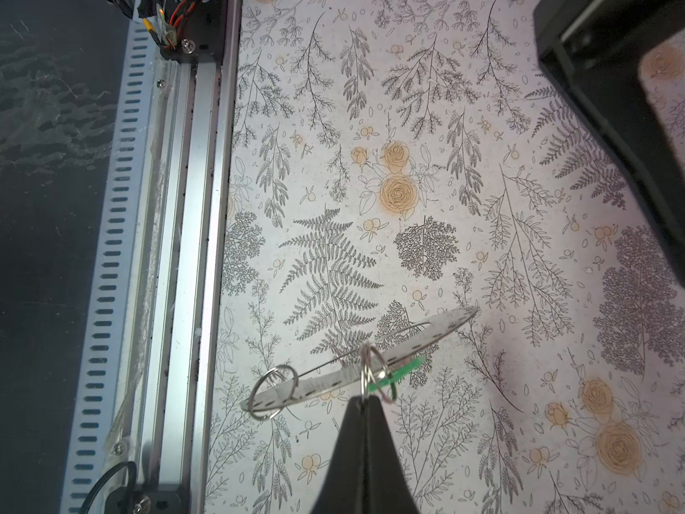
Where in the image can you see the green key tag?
(398, 374)

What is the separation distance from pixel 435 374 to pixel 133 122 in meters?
0.413

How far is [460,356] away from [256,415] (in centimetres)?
19.7

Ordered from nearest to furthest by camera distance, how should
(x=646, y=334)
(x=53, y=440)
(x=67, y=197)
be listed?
(x=646, y=334) → (x=53, y=440) → (x=67, y=197)

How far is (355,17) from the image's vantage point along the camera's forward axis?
0.330 m

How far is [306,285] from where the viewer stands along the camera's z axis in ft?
0.960

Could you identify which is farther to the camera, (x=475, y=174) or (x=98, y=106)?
(x=98, y=106)

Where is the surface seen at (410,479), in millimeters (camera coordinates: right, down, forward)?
(61, 184, 255)

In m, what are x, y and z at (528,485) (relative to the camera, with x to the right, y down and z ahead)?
(0.163, 0.186, 0.242)

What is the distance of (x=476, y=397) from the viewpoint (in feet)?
0.843

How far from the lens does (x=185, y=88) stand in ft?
1.126

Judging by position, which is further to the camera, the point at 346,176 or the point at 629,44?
the point at 346,176

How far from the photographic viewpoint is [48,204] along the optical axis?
33.8cm

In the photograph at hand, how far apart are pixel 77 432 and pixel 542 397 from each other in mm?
435

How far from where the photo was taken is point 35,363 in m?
0.312

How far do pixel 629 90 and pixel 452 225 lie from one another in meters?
0.212

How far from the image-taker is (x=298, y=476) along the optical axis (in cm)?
26.8

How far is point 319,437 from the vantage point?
27.0 centimetres
